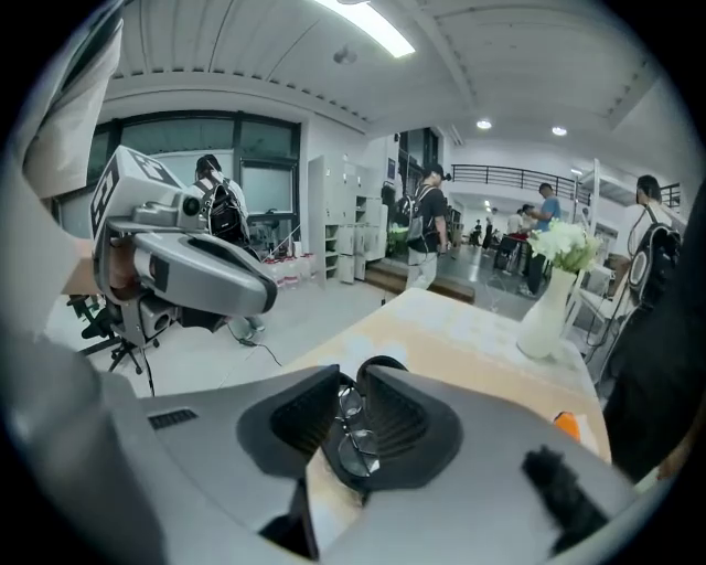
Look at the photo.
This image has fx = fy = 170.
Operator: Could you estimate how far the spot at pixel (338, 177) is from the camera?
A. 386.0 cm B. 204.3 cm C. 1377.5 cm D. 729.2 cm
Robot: B
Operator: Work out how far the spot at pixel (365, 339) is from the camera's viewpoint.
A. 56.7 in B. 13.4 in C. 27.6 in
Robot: B
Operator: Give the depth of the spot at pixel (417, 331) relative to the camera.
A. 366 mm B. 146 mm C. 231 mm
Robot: A
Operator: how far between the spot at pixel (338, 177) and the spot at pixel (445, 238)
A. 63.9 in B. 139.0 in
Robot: A
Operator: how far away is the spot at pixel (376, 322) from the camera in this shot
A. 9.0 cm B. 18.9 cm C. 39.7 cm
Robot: C
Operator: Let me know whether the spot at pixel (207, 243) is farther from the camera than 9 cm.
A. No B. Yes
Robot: B
